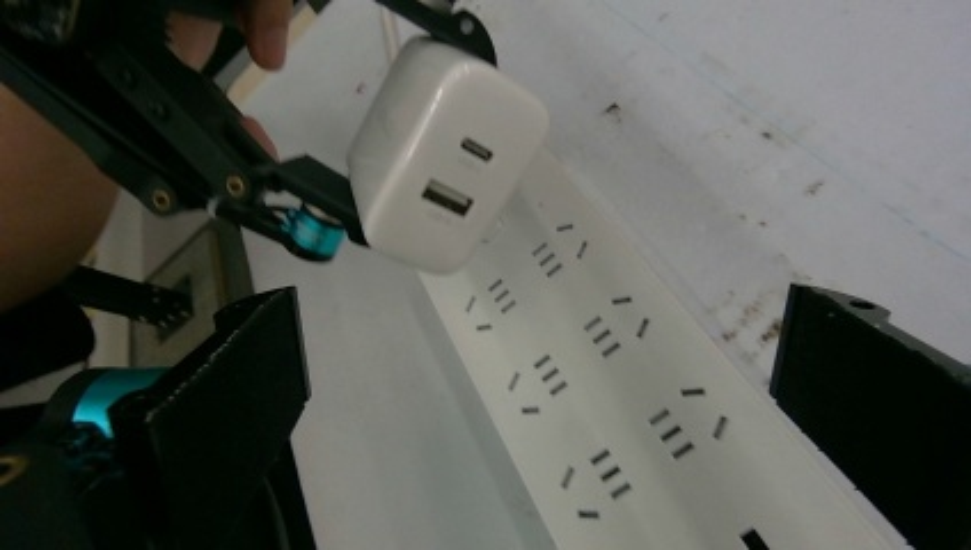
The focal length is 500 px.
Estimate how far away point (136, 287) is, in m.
1.77
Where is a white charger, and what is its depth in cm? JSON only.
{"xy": [450, 138], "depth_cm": 10.6}
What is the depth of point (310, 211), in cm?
14.0
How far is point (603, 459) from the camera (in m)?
0.17
